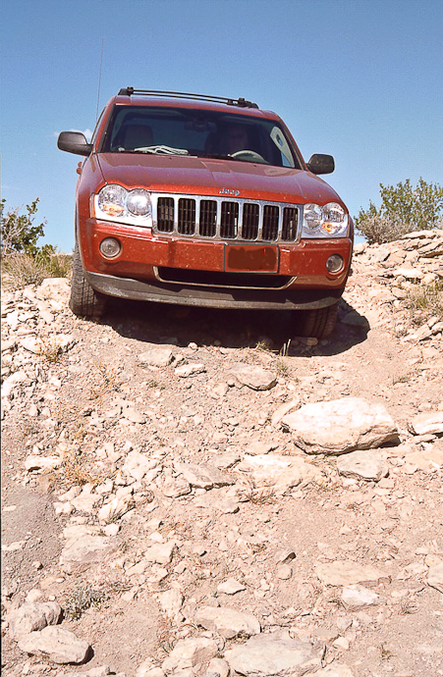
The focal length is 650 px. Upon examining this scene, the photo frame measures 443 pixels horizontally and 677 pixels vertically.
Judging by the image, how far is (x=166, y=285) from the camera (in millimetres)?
5285

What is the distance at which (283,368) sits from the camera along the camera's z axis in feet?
18.5

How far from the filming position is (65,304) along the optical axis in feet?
20.9

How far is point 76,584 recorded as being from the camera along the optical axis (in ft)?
11.6

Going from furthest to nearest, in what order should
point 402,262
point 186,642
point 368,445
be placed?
point 402,262, point 368,445, point 186,642

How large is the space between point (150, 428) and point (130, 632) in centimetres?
179

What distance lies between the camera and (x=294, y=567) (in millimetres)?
3637

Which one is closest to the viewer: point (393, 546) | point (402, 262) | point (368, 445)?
point (393, 546)

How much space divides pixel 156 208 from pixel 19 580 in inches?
113

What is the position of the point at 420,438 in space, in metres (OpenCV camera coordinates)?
(1.47, 0.73, 4.79)

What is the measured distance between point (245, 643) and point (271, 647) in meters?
0.14

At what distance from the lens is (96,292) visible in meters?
5.89

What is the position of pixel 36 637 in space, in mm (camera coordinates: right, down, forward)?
(-885, 1434, 3121)

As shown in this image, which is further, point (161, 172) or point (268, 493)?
point (161, 172)

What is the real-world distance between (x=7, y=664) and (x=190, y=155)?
180 inches

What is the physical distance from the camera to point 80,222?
17.8ft

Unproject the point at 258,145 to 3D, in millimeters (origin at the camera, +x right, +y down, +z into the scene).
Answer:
(393, -2032, 6855)

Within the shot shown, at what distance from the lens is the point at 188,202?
515cm

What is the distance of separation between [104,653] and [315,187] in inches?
163

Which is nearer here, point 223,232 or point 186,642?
point 186,642

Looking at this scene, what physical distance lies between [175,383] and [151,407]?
40cm

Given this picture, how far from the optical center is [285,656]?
117 inches

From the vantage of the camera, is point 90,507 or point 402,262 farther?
point 402,262
